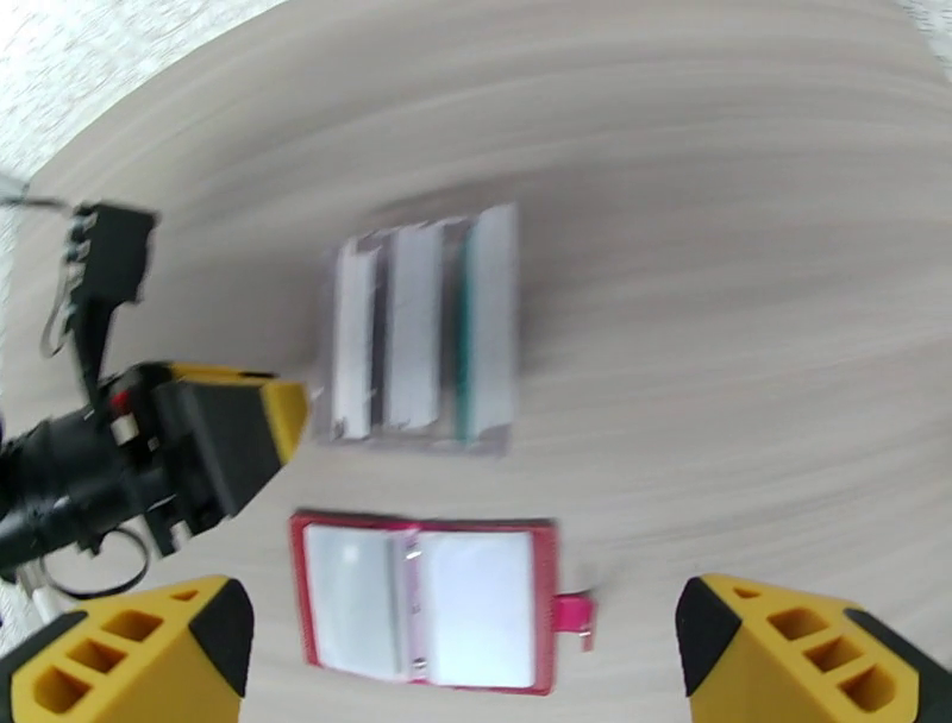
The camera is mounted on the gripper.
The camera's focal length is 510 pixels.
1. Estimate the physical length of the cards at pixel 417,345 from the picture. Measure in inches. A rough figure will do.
3 in
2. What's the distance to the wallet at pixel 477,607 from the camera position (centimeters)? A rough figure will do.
25 cm
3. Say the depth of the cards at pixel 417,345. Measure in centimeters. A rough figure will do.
21 cm
